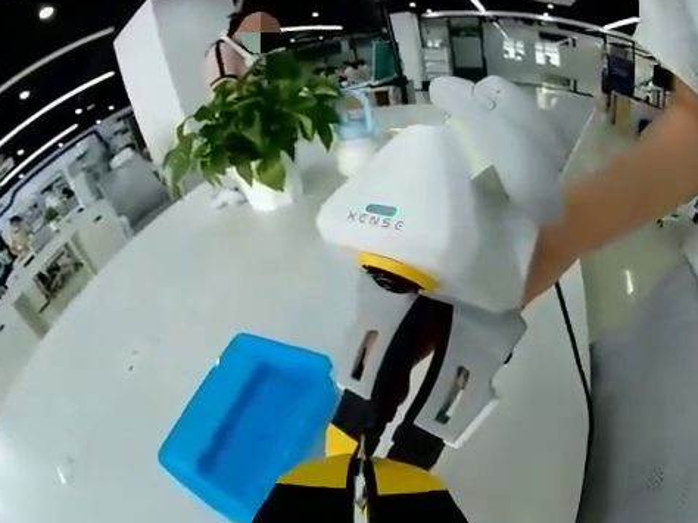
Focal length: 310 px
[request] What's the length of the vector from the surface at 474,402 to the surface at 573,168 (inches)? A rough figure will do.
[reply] About 38 in
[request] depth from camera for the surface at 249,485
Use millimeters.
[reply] About 222 mm
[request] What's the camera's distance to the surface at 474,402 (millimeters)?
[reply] About 116 mm
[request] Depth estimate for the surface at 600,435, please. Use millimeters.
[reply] About 182 mm
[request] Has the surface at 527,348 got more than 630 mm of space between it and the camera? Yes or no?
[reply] No
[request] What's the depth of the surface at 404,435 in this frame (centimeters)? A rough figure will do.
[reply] About 13 cm
